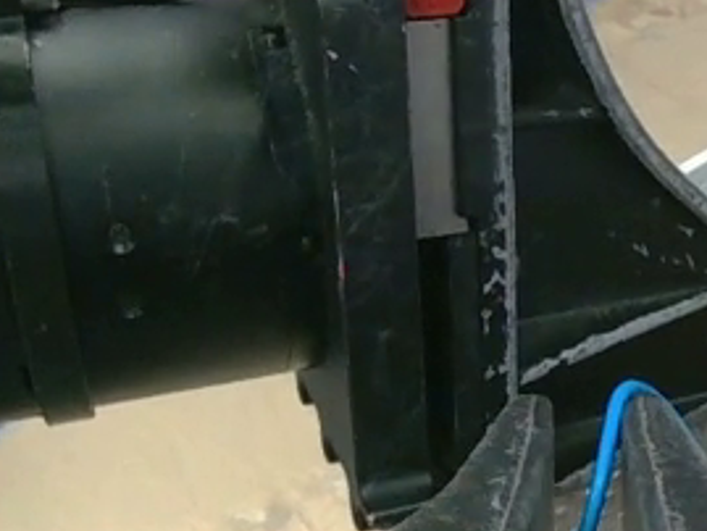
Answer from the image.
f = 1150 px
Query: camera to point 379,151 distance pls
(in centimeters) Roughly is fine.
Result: 14
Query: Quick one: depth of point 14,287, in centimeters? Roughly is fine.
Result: 15
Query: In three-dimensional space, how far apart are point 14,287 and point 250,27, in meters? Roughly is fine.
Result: 0.04
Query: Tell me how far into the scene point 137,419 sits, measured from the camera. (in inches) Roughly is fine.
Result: 26
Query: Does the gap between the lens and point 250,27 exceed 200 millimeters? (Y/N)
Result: N.
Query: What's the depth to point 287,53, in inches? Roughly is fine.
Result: 6
